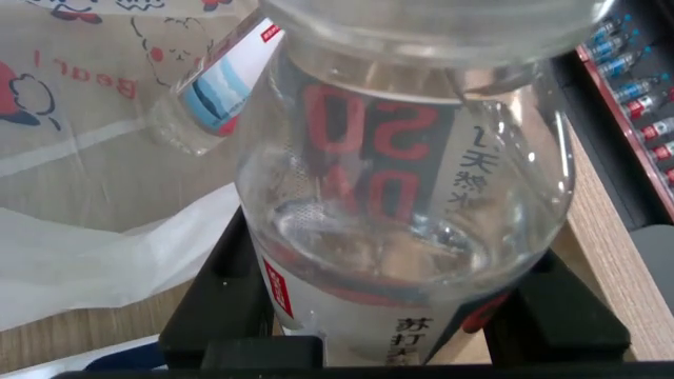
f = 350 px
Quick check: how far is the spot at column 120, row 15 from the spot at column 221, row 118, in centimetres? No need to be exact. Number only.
12
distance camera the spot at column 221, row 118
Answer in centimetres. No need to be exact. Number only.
25
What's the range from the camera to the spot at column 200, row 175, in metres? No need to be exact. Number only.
0.29
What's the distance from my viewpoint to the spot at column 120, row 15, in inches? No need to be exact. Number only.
10
